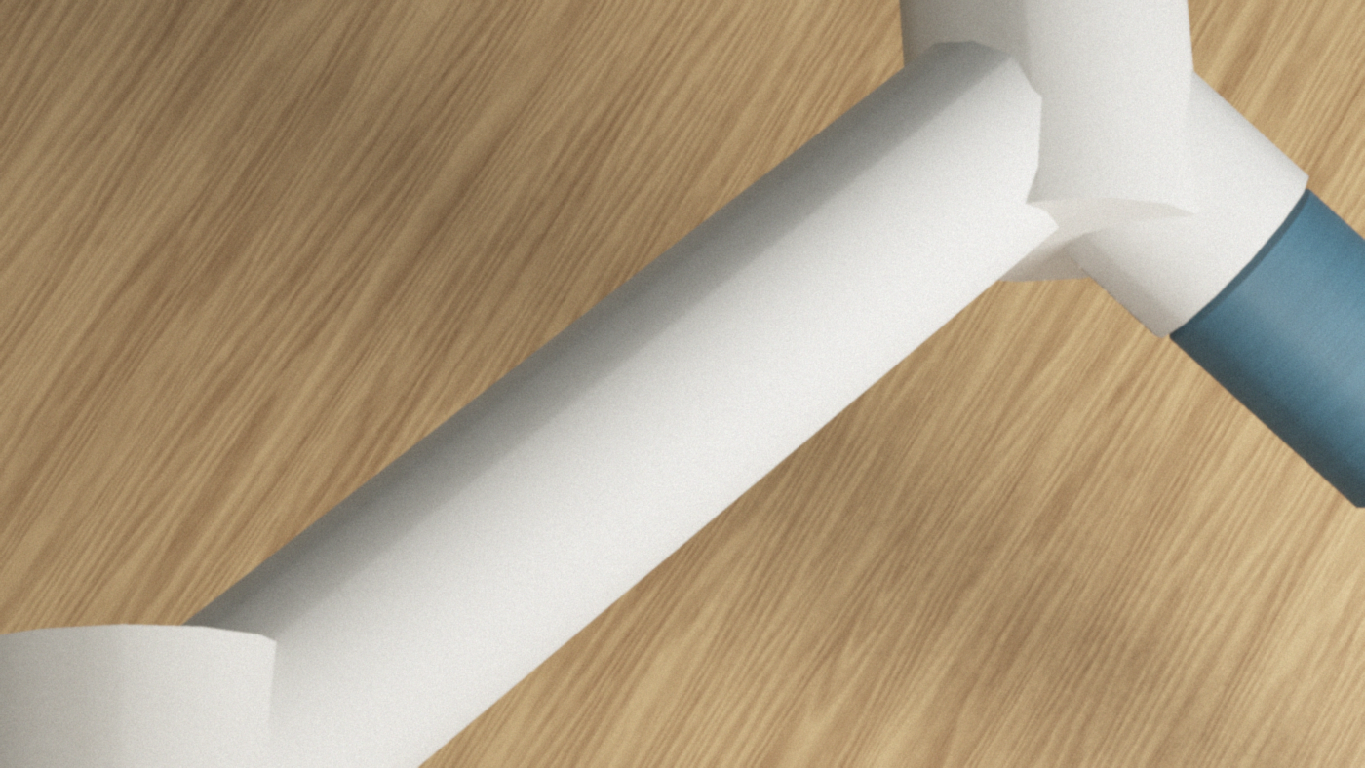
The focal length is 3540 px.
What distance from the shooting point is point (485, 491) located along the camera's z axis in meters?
0.854

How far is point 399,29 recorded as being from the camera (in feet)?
4.298

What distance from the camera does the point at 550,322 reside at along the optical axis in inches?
50.47

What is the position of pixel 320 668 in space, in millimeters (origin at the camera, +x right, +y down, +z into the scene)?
(-84, 66, 818)

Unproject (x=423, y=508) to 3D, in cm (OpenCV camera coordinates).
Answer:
(-6.2, 3.0, 84.9)

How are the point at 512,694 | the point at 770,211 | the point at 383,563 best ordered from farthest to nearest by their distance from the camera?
the point at 512,694 → the point at 770,211 → the point at 383,563

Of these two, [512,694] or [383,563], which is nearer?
[383,563]

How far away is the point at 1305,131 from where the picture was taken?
4.258 ft

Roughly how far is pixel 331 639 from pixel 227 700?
1.37 inches

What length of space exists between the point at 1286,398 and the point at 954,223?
0.392ft

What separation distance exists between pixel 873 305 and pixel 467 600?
0.483ft

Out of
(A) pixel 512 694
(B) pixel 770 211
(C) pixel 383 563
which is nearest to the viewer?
(C) pixel 383 563

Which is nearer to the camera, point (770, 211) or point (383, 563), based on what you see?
point (383, 563)

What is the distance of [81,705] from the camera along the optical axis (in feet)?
2.572

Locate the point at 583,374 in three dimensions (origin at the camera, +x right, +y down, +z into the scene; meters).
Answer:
(-0.025, -0.002, 0.881)

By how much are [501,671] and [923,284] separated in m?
0.165

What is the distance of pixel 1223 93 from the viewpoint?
130.2cm

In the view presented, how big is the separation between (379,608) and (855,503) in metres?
0.454

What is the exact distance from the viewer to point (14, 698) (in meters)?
0.788

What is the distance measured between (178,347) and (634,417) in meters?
0.440

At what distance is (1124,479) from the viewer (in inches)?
49.85

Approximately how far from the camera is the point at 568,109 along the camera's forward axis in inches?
51.25

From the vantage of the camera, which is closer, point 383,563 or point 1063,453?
point 383,563
